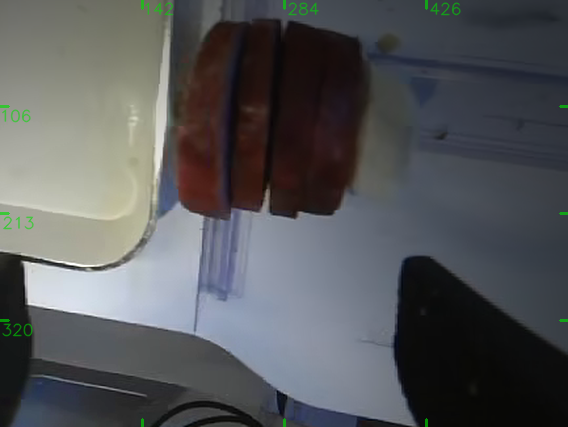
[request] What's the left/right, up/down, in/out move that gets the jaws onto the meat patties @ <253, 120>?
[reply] right 0.012 m, up 0.009 m, forward 0.072 m
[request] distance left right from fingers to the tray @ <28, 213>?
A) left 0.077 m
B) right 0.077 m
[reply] A) left 0.077 m
